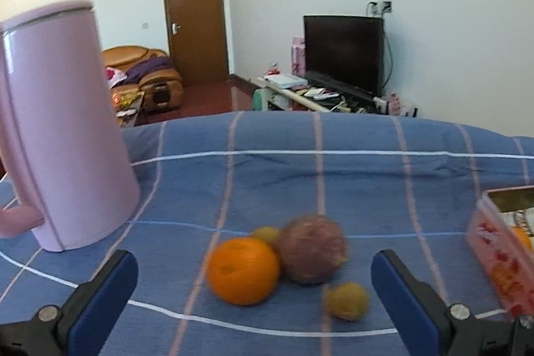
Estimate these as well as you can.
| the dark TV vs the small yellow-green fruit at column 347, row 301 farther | The dark TV. |
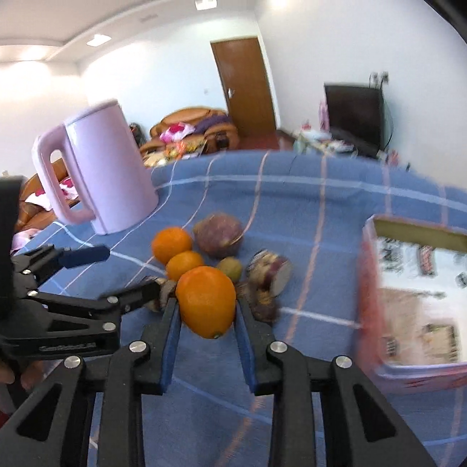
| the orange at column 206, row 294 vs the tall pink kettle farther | The tall pink kettle. |
